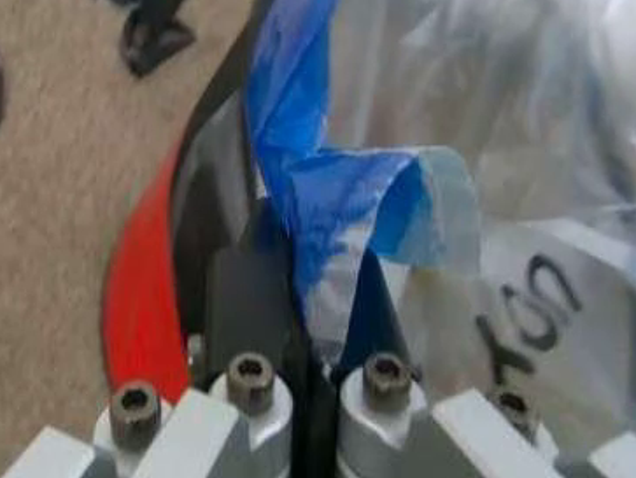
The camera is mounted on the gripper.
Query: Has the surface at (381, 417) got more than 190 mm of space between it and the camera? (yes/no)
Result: no
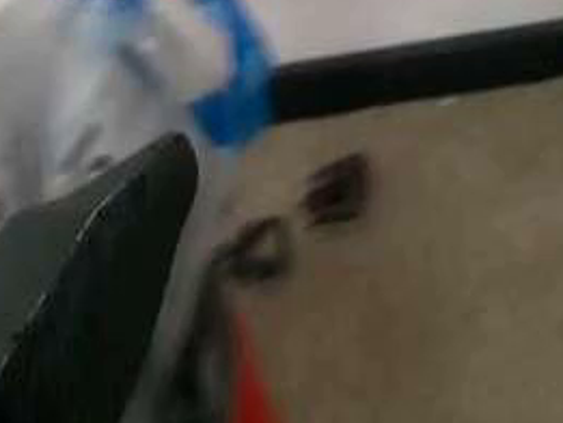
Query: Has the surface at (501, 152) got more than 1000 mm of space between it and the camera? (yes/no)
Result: no
